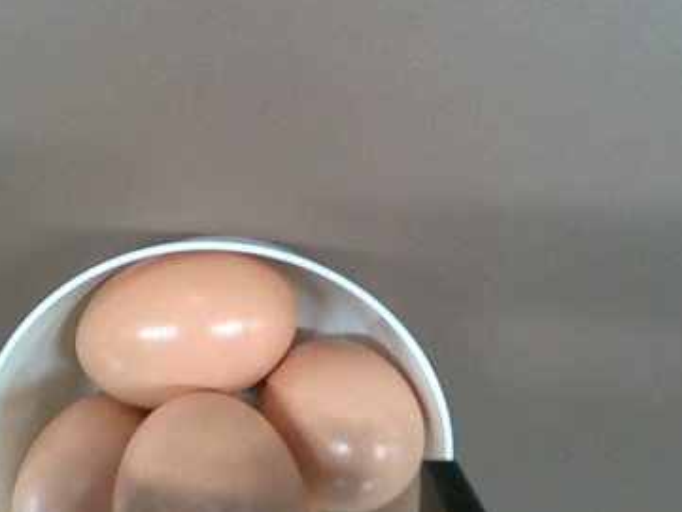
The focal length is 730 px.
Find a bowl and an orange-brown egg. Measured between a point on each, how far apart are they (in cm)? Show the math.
Bowl: pixel (36, 376), depth: about 19.8 cm
Orange-brown egg: pixel (178, 324), depth: about 18.6 cm
Difference in the image plane: about 4.3 cm
Depth difference = 19.8 - 18.6 = 1.2 cm
Straight-line distance = sqrt(difference in the image plane^2 + depth difference^2) = sqrt(4.3^2 + 1.2^2) = 4.5 cm
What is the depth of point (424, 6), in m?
0.201
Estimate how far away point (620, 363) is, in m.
0.225
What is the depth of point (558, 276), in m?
0.219
